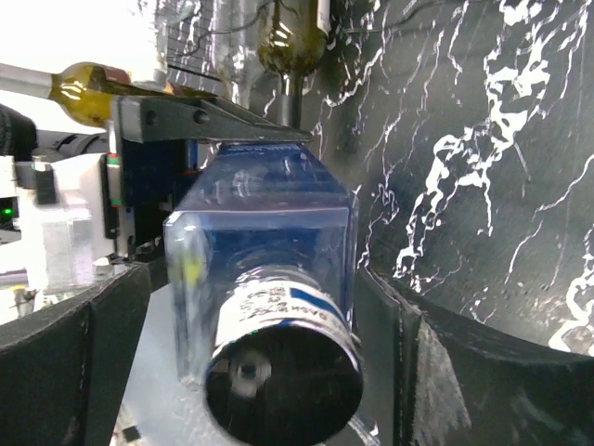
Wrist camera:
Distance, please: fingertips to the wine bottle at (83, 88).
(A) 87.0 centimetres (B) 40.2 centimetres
B

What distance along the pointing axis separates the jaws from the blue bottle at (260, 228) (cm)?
1.3 centimetres

